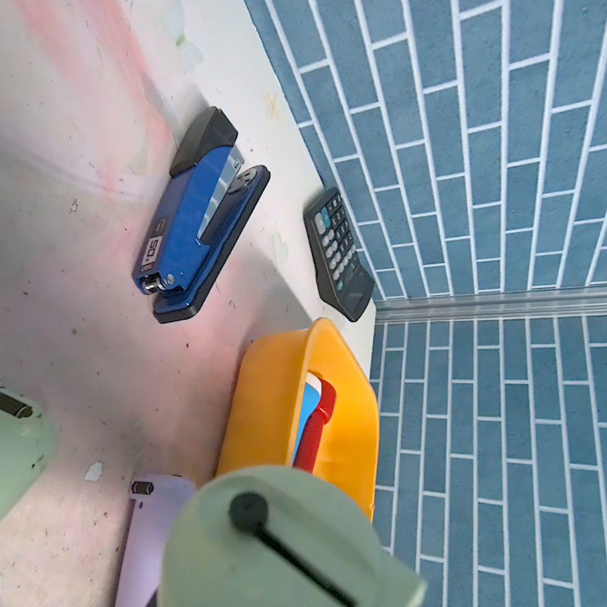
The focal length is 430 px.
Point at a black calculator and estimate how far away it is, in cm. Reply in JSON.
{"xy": [343, 280], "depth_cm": 53.7}
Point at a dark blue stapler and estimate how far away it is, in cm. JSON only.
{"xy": [212, 192], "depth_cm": 29.2}
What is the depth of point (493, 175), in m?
0.52
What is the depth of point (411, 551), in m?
0.66
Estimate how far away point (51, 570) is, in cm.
21.5
